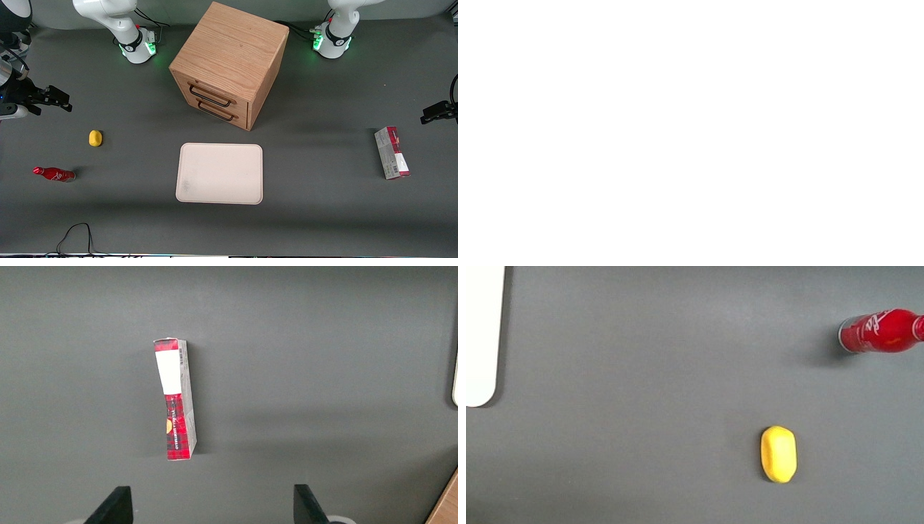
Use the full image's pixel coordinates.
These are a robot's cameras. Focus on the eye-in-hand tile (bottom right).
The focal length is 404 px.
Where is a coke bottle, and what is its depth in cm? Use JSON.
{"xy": [889, 331], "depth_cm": 45.7}
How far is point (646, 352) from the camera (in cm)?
58.6
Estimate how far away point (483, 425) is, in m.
0.596
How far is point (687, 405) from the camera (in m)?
0.594
